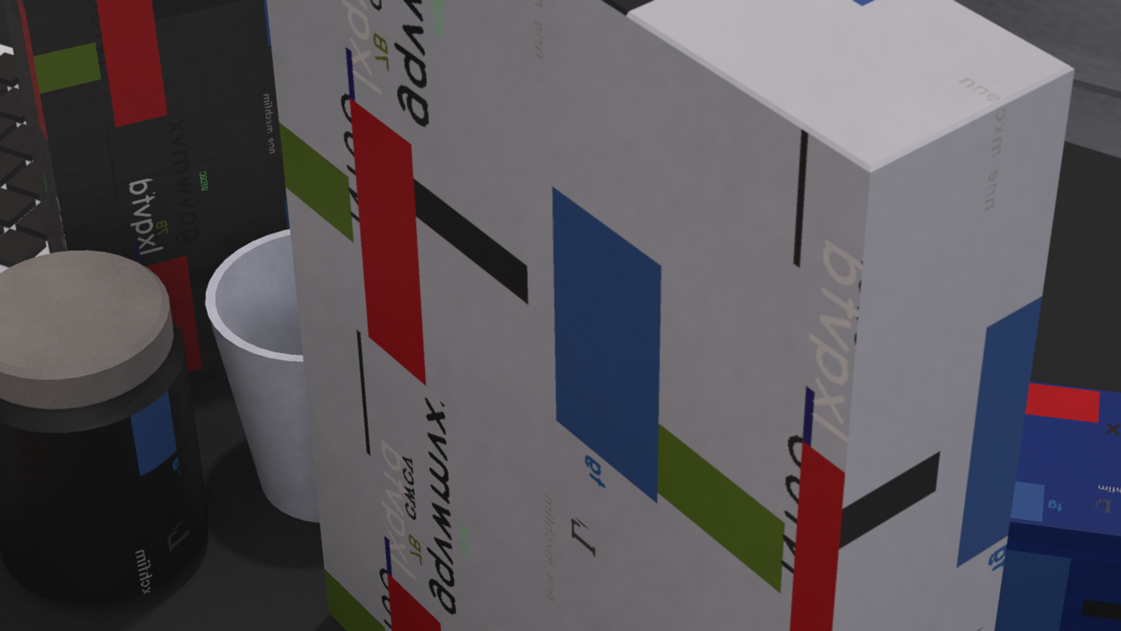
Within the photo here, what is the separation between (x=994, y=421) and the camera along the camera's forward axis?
1.700ft

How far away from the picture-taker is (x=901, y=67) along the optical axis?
0.470 m

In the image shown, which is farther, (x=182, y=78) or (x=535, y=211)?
(x=182, y=78)

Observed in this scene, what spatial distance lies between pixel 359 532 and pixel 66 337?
0.103 m

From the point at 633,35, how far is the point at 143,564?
12.73 inches

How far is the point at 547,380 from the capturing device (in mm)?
576

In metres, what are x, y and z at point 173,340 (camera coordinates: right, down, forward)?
(-0.117, 0.008, 0.733)

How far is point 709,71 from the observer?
472 mm

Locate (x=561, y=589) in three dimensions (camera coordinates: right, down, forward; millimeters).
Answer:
(0, 70, 615)

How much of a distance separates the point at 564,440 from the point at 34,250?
1.159ft

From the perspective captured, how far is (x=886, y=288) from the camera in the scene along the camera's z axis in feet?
1.530

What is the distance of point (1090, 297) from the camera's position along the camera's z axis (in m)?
0.872

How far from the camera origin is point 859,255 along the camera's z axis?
0.457m

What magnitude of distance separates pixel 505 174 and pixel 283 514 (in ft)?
0.876

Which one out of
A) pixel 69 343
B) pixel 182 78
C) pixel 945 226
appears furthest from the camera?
pixel 182 78

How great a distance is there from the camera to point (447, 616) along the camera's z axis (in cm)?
68.0

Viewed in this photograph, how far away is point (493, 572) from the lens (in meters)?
0.644

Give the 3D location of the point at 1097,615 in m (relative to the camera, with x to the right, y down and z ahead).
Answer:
(0.153, 0.086, 0.692)

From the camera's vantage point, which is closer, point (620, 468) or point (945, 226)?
point (945, 226)

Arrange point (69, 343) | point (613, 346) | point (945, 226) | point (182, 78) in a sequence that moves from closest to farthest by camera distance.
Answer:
point (945, 226) → point (613, 346) → point (69, 343) → point (182, 78)

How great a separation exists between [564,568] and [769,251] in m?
0.155

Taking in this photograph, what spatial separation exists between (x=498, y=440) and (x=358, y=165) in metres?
0.078
